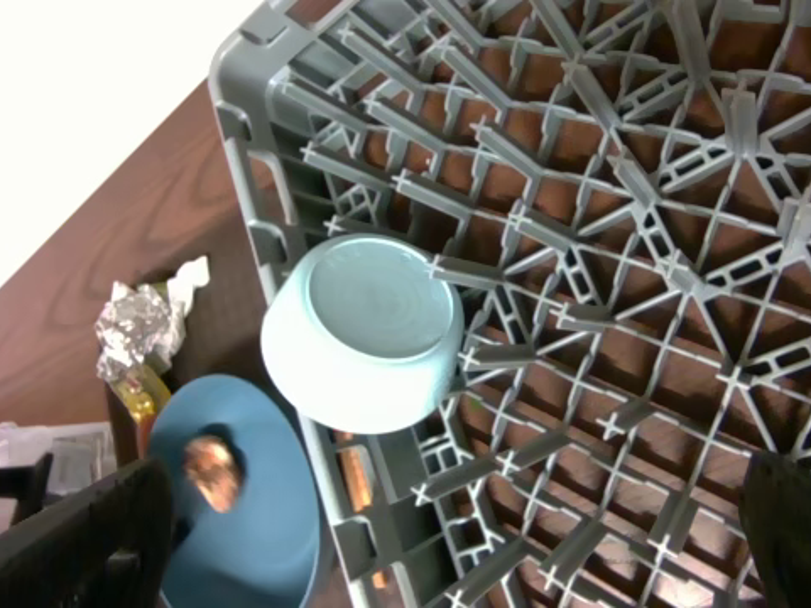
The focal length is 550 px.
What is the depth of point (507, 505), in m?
0.351
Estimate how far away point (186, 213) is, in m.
0.535
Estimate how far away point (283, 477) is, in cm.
44.5
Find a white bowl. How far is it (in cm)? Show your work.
Location: (364, 320)
Edge pixels: (332, 425), (394, 240)
Apparent span = sqrt((394 - 332)**2 + (425 - 240)**2) = 195 px
Real span ~ 11.1 cm
Distance from the camera = focal length * real span / apparent span = 550 * 11.1 / 195 = 31.3 cm
